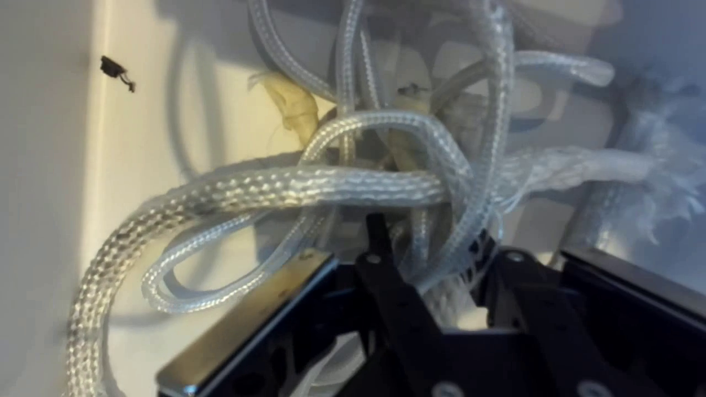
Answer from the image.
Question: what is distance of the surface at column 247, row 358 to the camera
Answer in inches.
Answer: around 3.4 in

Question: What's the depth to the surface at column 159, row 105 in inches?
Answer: around 6.6 in

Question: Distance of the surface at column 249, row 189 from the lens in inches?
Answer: around 5.9 in

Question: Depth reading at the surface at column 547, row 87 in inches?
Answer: around 7.1 in

